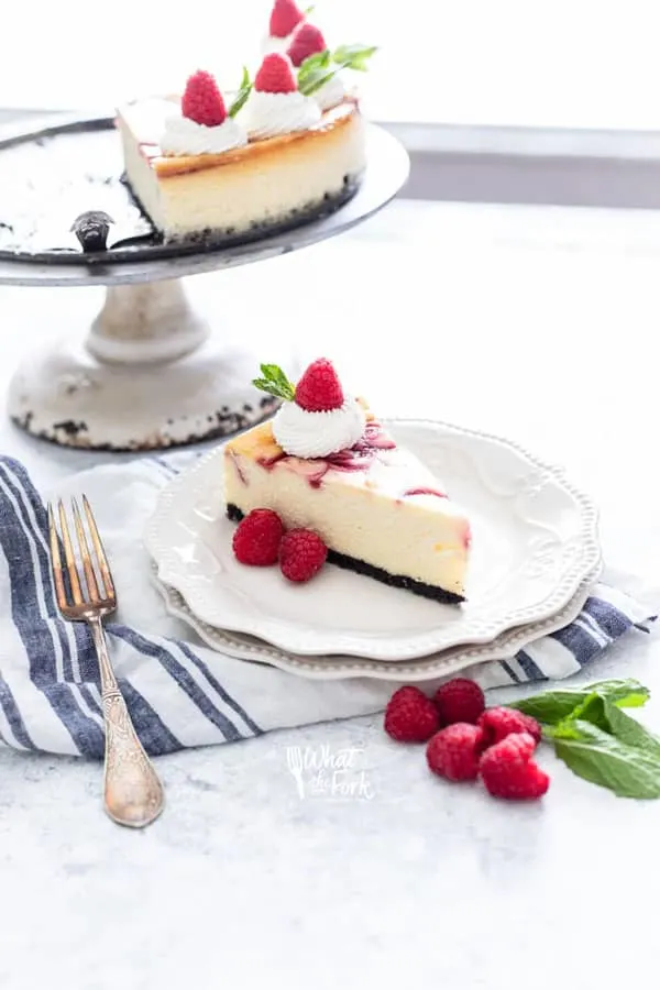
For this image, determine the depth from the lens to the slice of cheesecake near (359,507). 37.8 inches.
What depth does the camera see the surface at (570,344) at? 49.5 inches.
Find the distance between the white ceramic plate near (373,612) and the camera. 37.0 inches.
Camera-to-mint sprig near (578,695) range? 34.8 inches.
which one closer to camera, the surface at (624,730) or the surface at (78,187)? The surface at (624,730).
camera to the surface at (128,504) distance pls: 40.8 inches.
